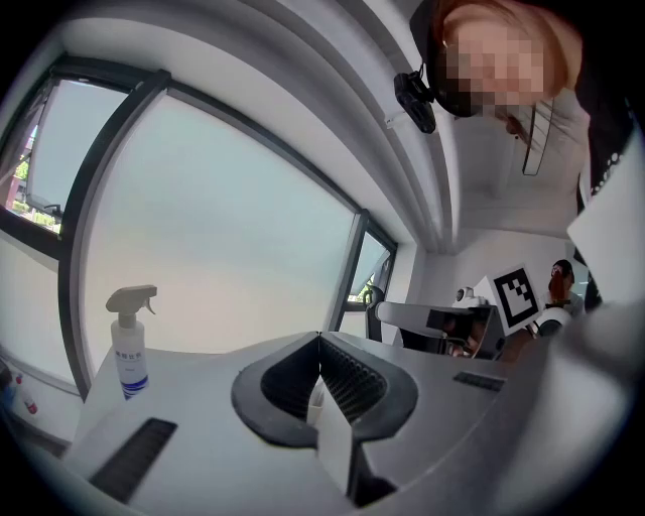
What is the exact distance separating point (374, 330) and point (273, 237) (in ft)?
2.651

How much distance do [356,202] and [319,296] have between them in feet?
2.794

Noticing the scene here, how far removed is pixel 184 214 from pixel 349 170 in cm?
92.7

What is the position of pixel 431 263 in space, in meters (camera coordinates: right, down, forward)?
(1.898, 0.077, 2.265)

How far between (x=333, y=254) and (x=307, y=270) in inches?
11.05

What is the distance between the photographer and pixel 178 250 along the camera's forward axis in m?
0.546

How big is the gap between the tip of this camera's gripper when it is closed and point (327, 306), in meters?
1.213

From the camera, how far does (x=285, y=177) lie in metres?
0.876

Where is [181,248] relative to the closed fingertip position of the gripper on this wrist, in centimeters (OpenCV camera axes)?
(-64.5, -10.2, 44.5)

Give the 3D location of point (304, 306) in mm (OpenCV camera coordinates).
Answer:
(-119, 358, 1102)

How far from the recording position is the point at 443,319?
123mm

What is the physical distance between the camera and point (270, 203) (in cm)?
83.4

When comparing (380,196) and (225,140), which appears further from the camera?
(380,196)

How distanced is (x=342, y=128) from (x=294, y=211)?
0.556 m

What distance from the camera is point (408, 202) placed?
130.9 centimetres

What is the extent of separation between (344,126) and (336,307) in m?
1.243

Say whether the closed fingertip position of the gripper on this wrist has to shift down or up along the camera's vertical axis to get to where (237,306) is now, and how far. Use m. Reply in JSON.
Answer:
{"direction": "down", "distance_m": 0.214}

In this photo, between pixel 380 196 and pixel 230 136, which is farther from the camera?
pixel 380 196

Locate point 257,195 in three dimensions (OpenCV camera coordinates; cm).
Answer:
(-35.2, -35.8, 77.5)

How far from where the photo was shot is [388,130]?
0.687m

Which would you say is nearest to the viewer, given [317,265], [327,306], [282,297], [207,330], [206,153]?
[206,153]

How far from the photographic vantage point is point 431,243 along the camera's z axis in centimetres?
199.6

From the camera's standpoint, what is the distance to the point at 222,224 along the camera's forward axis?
0.673 metres

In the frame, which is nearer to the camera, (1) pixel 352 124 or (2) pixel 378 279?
(1) pixel 352 124

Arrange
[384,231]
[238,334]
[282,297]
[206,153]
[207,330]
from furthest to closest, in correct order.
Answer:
[384,231], [282,297], [238,334], [207,330], [206,153]

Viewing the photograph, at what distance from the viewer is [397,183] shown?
112.8cm

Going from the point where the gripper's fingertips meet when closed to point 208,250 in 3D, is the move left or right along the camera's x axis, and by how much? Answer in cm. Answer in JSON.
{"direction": "left", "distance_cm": 55.5}
